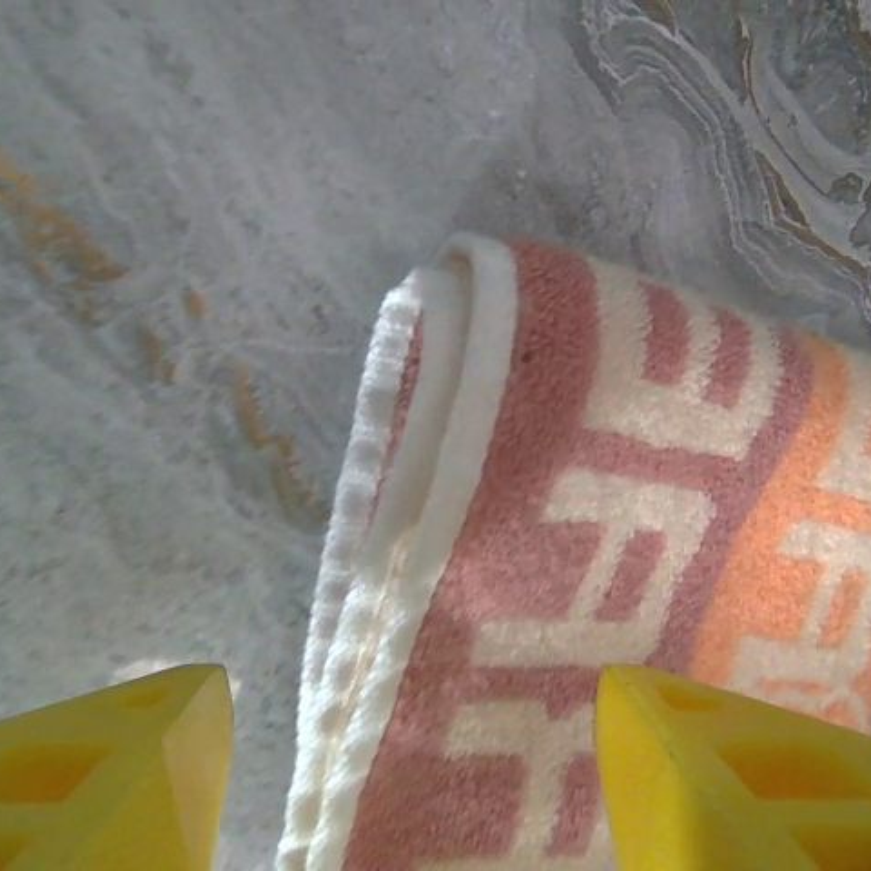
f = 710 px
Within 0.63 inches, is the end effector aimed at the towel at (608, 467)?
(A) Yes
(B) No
(B) No
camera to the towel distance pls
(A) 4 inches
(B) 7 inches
(A) 4 inches
